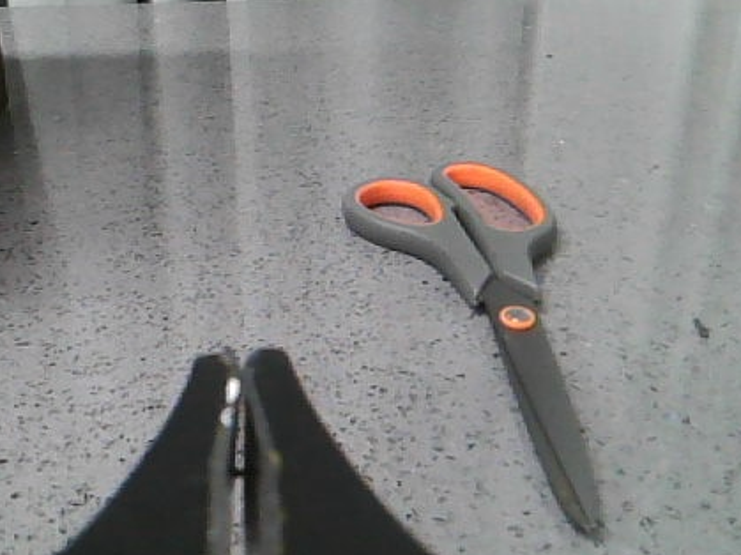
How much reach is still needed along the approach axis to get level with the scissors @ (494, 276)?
17 cm

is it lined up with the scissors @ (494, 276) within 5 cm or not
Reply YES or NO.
NO

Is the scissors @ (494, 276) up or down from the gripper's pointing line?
down

